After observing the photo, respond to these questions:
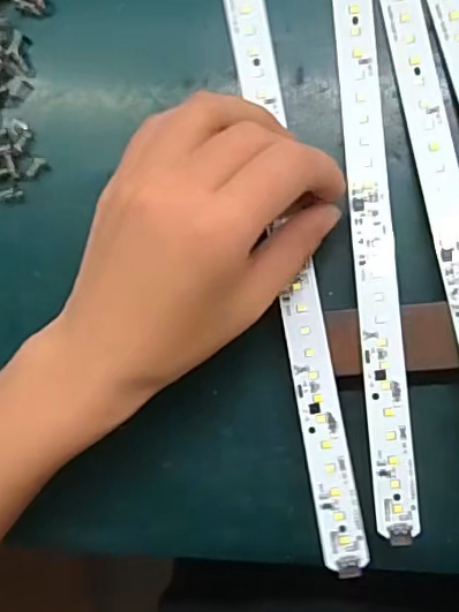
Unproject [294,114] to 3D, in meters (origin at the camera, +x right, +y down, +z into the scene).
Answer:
(0.031, -0.087, 0.305)

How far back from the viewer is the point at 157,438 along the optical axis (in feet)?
1.007

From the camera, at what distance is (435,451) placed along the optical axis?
0.288 m

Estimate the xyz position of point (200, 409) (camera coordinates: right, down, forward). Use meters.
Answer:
(-0.014, 0.050, 0.305)

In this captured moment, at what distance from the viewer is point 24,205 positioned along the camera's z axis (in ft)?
1.071

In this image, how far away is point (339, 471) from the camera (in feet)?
0.864

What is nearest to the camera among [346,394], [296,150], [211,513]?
[296,150]

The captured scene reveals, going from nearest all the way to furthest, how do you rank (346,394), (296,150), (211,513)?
1. (296,150)
2. (346,394)
3. (211,513)

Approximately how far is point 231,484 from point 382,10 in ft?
0.742

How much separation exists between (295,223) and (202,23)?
0.116 metres

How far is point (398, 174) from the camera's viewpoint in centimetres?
28.9

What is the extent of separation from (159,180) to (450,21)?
0.510ft

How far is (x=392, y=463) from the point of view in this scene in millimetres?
260

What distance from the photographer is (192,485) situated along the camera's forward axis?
0.997 feet

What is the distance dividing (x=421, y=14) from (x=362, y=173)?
76 mm

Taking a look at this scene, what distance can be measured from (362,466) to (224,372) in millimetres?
80

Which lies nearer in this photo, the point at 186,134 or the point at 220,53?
the point at 186,134

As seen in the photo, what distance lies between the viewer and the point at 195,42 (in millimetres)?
315

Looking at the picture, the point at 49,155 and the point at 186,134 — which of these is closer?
the point at 186,134

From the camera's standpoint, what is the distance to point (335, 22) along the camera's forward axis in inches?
11.81

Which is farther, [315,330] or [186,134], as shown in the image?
[315,330]

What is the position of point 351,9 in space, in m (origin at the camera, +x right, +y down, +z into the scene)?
(0.055, -0.132, 0.299)

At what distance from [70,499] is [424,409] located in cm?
17.5
